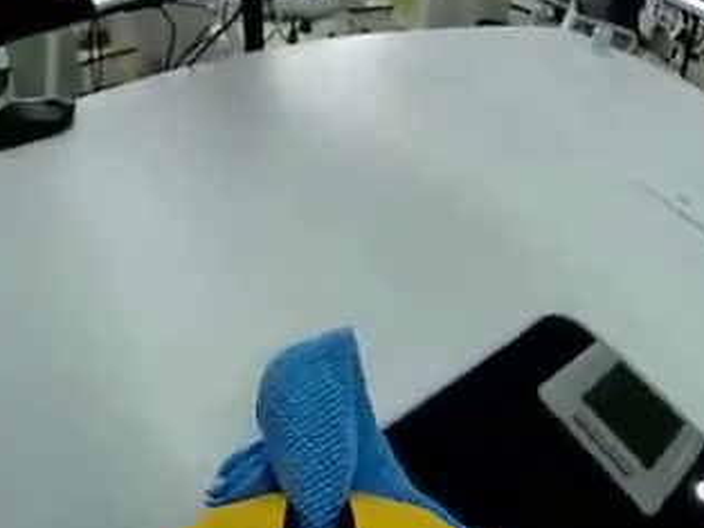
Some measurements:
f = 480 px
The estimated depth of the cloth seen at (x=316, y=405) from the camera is 121 mm.
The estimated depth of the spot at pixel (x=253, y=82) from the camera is 479 mm.
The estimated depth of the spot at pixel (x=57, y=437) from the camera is 165 mm.
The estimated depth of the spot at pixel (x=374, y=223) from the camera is 289 mm.
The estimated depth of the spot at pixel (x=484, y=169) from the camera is 351 mm.
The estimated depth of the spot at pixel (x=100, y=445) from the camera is 165 mm.
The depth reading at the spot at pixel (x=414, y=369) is 208 mm.
